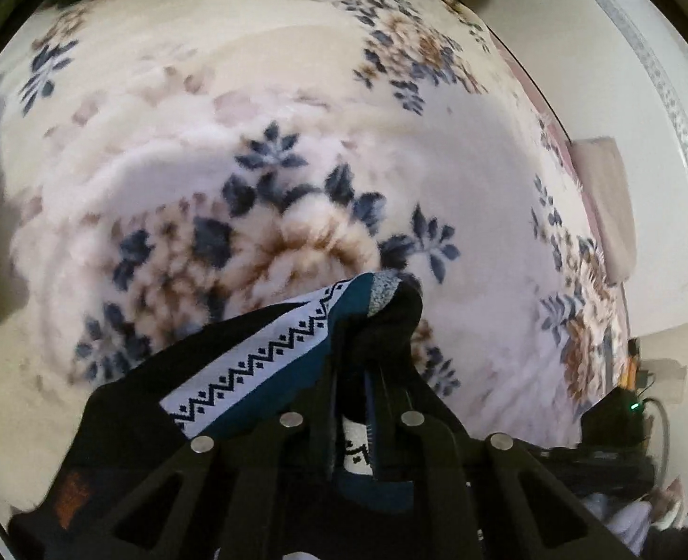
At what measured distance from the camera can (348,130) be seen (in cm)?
18.4

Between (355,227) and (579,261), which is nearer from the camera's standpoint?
(355,227)

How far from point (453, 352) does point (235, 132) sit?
208mm

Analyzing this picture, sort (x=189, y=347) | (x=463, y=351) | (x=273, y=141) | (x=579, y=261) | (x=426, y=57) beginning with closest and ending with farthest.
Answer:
(x=189, y=347), (x=273, y=141), (x=463, y=351), (x=426, y=57), (x=579, y=261)

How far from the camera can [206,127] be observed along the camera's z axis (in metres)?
0.142

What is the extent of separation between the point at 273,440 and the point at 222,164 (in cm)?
14.3

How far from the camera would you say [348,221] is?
17.6cm

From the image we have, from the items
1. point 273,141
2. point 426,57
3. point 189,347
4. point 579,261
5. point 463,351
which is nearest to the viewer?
point 189,347

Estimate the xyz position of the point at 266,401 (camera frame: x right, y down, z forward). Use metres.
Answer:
(-0.034, 0.053, 0.116)

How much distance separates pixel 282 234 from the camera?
0.520ft

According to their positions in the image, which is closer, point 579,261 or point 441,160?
point 441,160

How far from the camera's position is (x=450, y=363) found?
0.195 metres

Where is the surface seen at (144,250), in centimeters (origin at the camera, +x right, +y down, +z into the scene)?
(-10.2, -1.6, 12.3)

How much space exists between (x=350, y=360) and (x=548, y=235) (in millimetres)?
328

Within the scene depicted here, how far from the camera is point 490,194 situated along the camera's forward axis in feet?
0.811

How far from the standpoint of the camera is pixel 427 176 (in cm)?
21.1

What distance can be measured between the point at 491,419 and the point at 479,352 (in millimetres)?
65

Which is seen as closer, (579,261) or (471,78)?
(471,78)

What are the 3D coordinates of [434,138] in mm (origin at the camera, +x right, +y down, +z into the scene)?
(78, -123, 223)

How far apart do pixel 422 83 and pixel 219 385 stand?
0.975 ft

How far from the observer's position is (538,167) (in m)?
0.323

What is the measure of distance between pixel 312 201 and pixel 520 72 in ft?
1.897

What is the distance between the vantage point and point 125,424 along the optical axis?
0.088 metres
